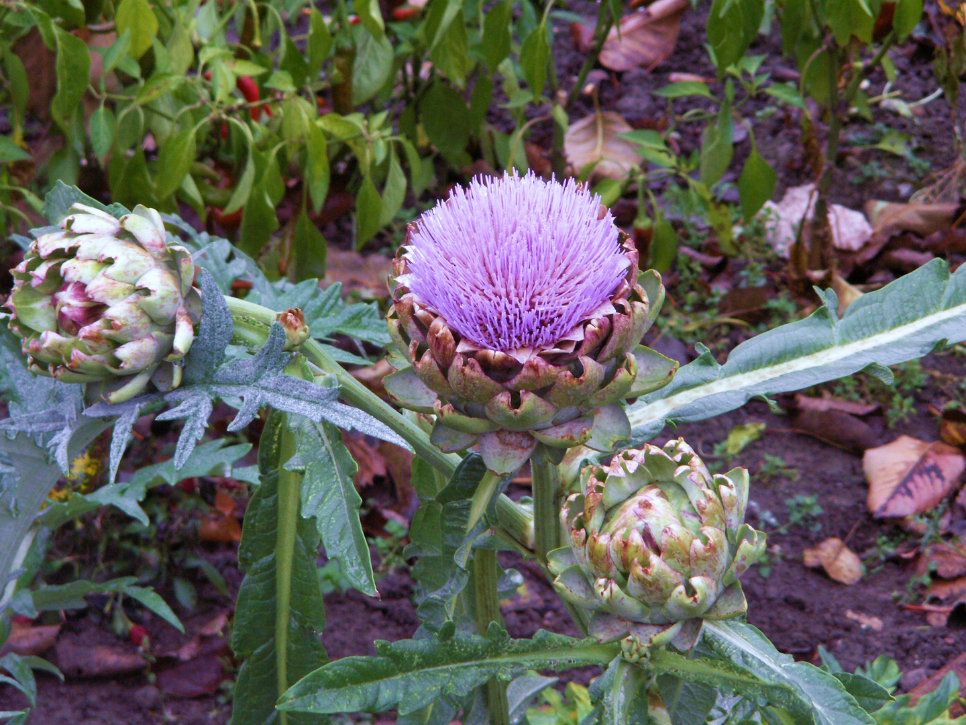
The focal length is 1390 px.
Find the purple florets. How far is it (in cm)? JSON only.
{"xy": [515, 260], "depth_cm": 58.0}
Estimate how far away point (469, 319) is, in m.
0.574
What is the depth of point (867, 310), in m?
0.694
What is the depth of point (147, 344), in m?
0.589
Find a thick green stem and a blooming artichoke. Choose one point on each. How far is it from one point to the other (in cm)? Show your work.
Thick green stem: pixel (370, 404), depth ~ 63.2 cm
Blooming artichoke: pixel (522, 322), depth ~ 57.3 cm
Difference across the image ~ 7.6 cm
Depth difference = 63.2 - 57.3 = 5.9 cm
Straight-line distance = sqrt(difference across the image**2 + depth difference**2) = sqrt(7.6**2 + 5.9**2) = 9.6 cm
